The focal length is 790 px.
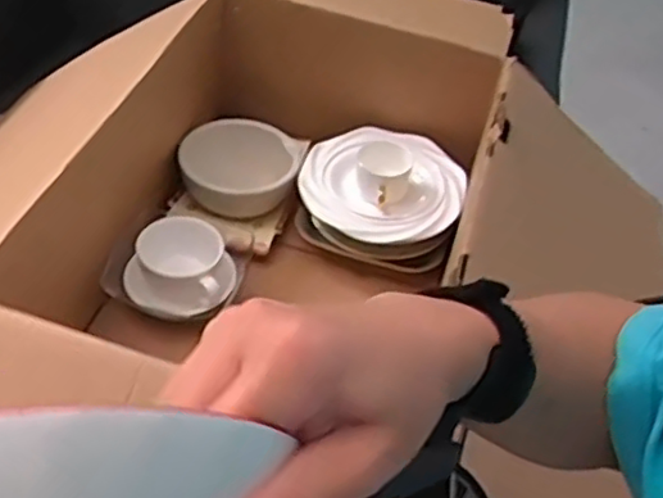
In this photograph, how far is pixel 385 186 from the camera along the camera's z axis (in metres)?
1.017

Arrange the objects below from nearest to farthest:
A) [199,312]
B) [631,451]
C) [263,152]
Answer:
[631,451]
[199,312]
[263,152]

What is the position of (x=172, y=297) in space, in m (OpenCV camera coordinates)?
(-0.187, 0.056, 0.923)

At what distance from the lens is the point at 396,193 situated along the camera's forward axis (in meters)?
1.021

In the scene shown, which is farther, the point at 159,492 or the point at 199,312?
the point at 199,312

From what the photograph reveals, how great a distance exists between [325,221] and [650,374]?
685mm

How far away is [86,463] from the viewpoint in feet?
0.641

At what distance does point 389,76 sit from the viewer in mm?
1137

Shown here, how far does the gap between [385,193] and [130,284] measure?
0.340 meters

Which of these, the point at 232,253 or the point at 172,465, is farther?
the point at 232,253

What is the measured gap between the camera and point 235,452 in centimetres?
22.5

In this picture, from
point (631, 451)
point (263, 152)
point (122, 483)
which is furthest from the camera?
point (263, 152)

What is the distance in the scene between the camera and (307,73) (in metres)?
1.180

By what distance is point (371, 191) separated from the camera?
102.2cm

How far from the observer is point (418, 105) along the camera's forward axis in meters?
1.169

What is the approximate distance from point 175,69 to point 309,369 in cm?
104.4

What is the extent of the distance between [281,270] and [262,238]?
2.05 inches

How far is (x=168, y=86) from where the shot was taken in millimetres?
1225

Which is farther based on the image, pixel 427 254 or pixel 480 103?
pixel 480 103

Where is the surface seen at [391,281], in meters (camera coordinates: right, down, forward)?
(0.080, 0.043, 1.053)

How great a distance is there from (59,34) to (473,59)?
69.5cm

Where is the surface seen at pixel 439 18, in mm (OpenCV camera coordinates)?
(147, -314, 1076)

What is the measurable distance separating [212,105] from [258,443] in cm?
107.1
